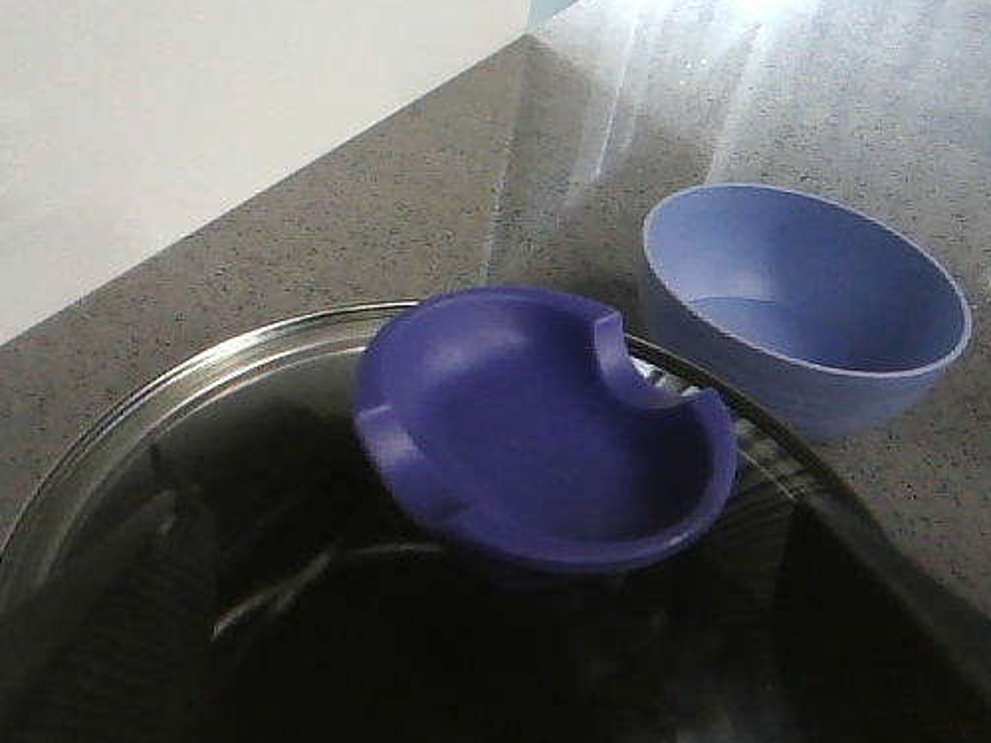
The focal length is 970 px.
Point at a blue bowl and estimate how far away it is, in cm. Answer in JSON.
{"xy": [789, 294], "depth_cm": 51.3}
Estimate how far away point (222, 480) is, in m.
0.201
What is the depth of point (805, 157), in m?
0.692
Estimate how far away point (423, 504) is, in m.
0.139
